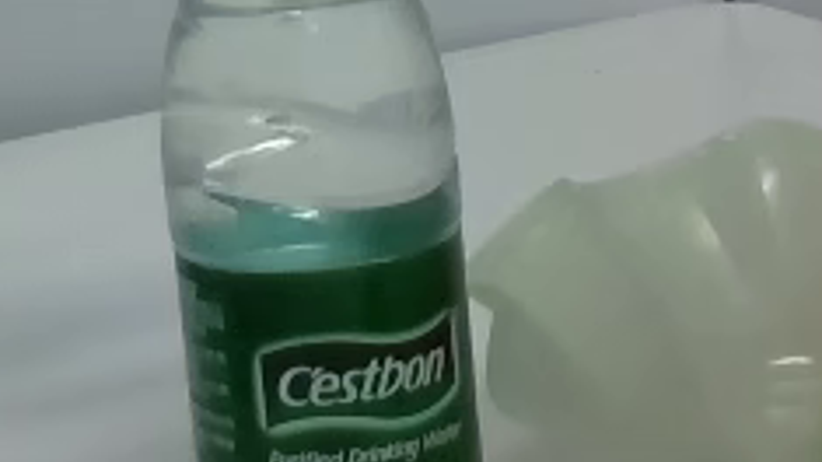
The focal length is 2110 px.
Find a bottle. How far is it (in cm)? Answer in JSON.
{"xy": [309, 106], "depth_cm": 40.7}
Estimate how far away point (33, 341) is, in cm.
63.4
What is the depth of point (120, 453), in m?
0.547
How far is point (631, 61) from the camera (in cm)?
87.6
